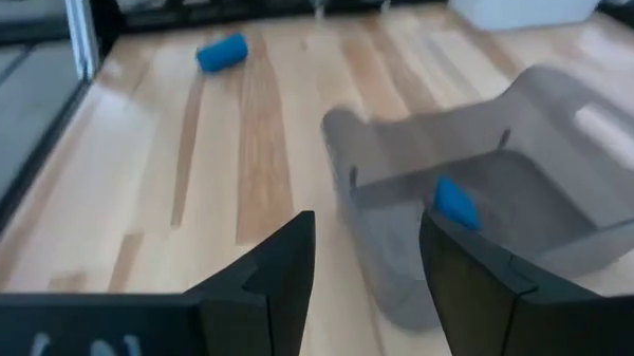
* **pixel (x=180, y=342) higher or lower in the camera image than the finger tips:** lower
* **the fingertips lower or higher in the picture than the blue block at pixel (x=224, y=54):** lower
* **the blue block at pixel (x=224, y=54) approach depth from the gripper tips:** 353 millimetres
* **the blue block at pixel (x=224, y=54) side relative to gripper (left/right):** left
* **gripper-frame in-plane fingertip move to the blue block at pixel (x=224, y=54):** left by 151 millimetres, up by 39 millimetres
